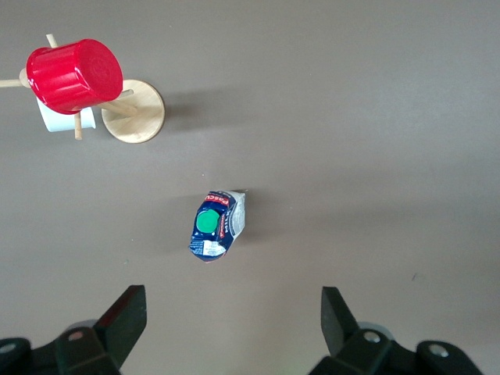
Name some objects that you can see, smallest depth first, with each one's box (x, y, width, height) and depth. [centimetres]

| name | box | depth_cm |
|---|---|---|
| red mug | [27, 39, 96, 76] | 30.9 |
| blue snack package | [190, 191, 55, 71] | 45.6 |

